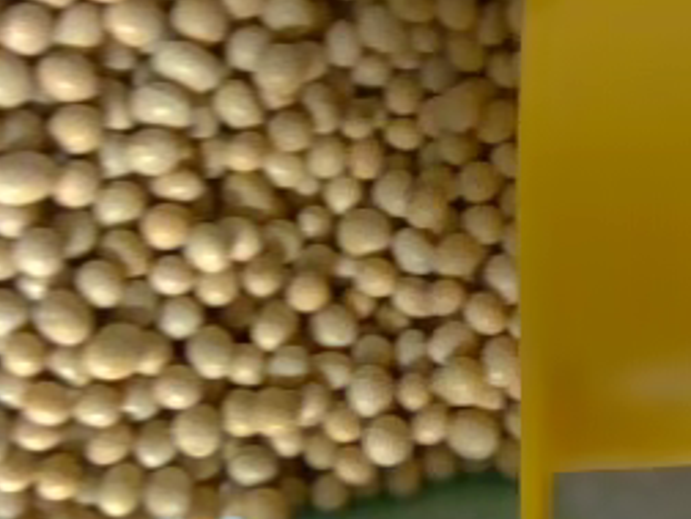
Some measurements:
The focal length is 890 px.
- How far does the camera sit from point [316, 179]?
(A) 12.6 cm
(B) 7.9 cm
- (A)
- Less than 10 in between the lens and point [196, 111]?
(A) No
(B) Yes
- (B)
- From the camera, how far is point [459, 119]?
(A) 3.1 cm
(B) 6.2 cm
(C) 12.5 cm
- (C)
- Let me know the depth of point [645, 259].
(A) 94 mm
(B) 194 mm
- (A)
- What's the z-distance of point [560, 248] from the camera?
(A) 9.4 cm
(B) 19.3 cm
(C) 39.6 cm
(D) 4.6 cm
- (A)
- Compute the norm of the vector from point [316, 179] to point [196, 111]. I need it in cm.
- 1.8 cm
